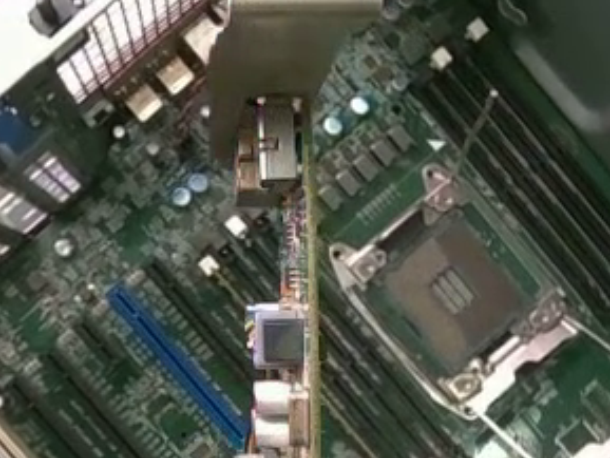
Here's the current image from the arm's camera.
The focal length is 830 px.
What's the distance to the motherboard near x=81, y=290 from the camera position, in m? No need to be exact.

0.37 m

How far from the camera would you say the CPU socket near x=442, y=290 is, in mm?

384 mm

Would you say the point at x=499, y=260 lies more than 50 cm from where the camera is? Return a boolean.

false

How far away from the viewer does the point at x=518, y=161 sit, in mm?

395 mm

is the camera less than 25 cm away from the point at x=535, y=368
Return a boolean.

false

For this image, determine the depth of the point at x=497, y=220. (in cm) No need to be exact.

39 cm

